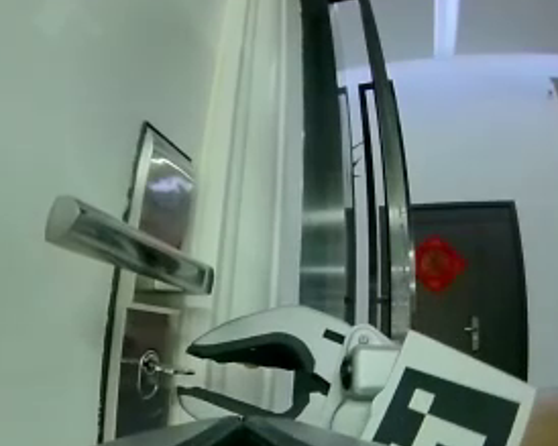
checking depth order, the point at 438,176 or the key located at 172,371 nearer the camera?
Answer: The key located at 172,371.
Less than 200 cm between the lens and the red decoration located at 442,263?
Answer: No.
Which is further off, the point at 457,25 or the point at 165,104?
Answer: The point at 457,25.
